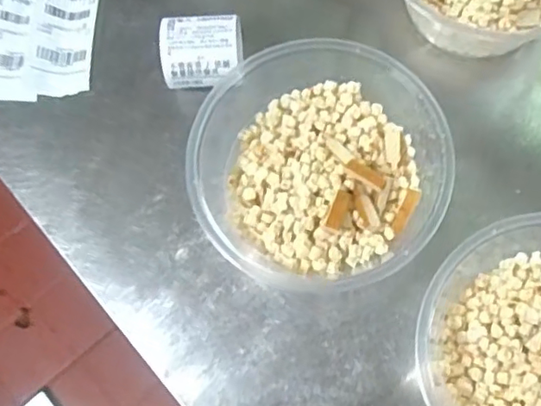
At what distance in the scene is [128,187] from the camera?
18.70 inches

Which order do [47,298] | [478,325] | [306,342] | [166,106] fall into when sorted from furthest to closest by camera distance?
[47,298] → [166,106] → [306,342] → [478,325]

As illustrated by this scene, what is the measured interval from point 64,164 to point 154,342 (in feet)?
0.511

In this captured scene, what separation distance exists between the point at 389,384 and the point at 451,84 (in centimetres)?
24.3

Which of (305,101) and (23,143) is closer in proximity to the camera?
(305,101)

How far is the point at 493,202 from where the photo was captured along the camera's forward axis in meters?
0.443

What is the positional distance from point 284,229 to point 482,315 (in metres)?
0.144

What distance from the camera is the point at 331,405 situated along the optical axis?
1.364ft

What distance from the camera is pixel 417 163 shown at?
42.1 centimetres

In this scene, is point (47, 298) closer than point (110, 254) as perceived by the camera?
No

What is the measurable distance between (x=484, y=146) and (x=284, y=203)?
16.9 cm

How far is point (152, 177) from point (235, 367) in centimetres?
15.9

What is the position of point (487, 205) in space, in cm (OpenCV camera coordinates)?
(16.0, 0.2, 44.2)

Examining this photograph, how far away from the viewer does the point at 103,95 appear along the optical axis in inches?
19.64

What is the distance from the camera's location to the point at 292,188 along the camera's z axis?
0.418 meters

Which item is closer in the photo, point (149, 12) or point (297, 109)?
point (297, 109)

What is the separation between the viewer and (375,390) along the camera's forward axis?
1.367 ft

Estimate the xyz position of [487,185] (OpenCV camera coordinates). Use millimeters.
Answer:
(164, -13, 450)

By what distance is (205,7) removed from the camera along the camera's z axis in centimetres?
52.3

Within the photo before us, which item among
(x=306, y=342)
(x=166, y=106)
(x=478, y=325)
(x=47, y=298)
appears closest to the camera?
(x=478, y=325)

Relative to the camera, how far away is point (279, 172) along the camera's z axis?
42.3 cm

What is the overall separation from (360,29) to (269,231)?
0.717 feet

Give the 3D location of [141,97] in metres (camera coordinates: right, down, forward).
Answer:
(-0.102, -0.083, 0.493)
